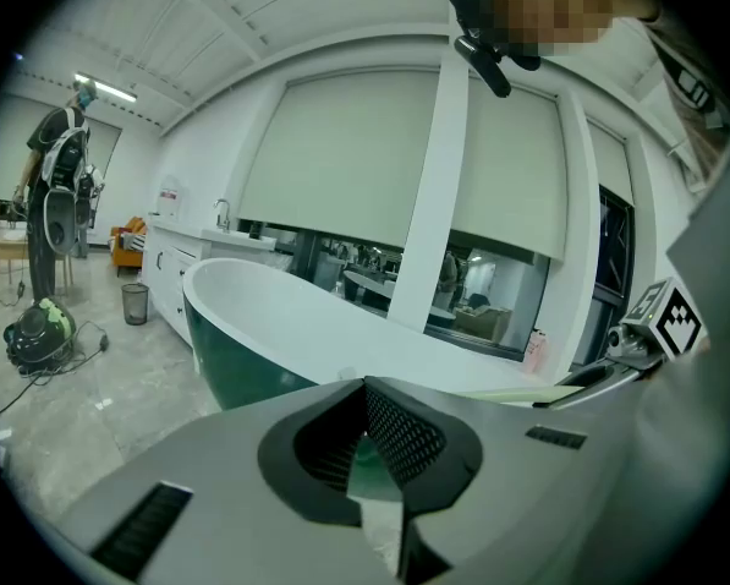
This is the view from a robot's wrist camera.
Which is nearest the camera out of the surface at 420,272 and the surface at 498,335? surface at 420,272
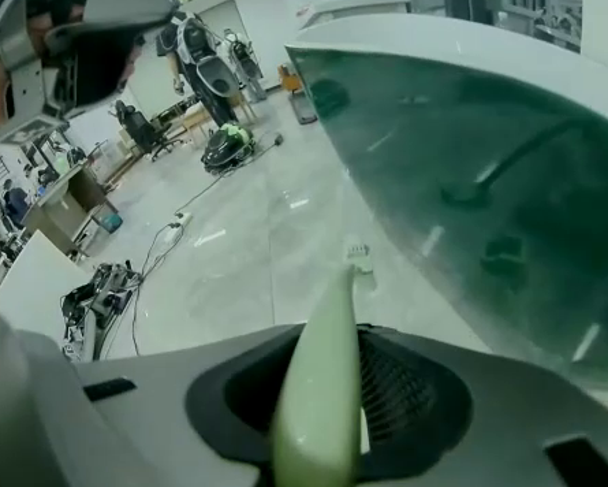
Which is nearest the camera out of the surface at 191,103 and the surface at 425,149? surface at 425,149
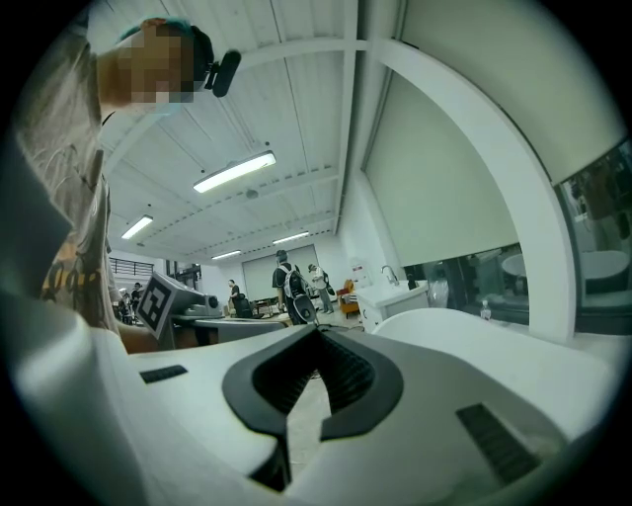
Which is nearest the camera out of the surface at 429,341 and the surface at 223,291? surface at 429,341
